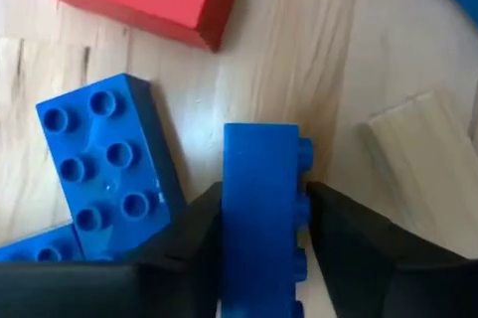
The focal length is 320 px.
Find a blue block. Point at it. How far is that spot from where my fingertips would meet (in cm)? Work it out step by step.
Where the fingertips would meet: at (266, 198), depth ≈ 11.0 cm
Blue block: at (267, 154), depth ≈ 8.2 cm
Forward = object depth - fingertip depth = 8.2 - 11.0 = -2.8 cm
Right of the fingertips ≈ -0.2 cm
Down from the fingertips ≈ -1.6 cm
Total distance = √(forward² + right² + down²) = √((-2.8)² + (-0.2)² + (-1.6)²) = 3.2 cm
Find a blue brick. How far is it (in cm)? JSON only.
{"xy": [51, 246], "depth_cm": 10.4}
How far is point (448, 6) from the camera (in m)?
0.11
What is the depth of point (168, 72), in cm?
11.6
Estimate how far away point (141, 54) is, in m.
0.12
